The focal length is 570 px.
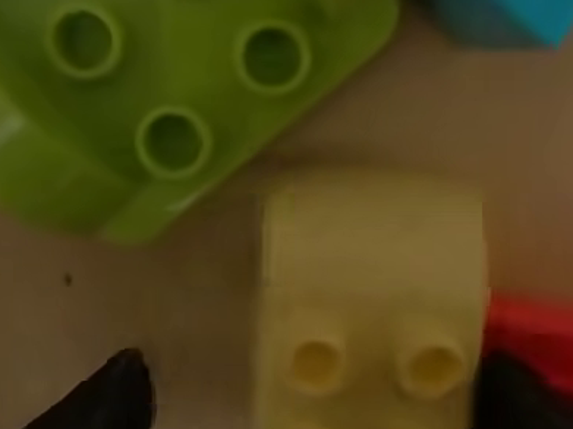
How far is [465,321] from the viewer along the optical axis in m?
0.080

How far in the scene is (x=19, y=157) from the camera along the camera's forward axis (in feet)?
0.216

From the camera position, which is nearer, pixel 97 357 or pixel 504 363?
pixel 504 363

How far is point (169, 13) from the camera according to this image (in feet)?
0.229

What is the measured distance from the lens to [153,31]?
2.78 inches

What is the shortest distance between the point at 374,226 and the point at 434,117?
0.079ft

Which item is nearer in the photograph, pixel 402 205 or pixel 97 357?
pixel 402 205

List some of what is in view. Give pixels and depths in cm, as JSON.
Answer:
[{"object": "green studded plastic block", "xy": [125, 8], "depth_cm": 7.0}, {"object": "small yellow two-by-two-stud plastic block", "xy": [370, 258], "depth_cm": 8.0}]

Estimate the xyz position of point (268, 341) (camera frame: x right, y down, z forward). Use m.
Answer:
(-0.002, 0.018, 0.083)

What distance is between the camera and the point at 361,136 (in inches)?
3.72

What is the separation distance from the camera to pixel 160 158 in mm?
75

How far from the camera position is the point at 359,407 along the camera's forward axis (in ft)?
0.277

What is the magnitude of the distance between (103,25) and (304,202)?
3.6 cm

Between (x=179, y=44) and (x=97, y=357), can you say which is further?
(x=97, y=357)

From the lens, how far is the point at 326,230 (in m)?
0.081

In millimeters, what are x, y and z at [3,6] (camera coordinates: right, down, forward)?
(-35, -26, 70)

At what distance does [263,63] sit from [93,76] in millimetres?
21
